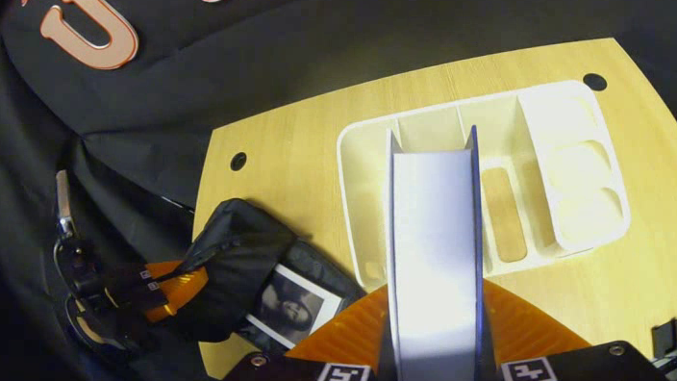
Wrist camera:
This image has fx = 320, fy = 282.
distance the surface at <294, 66> and the book at <434, 282>
Roughly is fine. Spell it out.
Answer: twenty-three inches
please estimate depth for the book at <434, 282>
Roughly is fine. Spell it out.
Answer: four inches
Say the depth of the surface at <347, 38>. Roughly is fine. Spell it out.
Answer: twenty inches
How far does the camera sit from the surface at <644, 137>? Roughly is fine. Spell it out.
Answer: thirteen inches
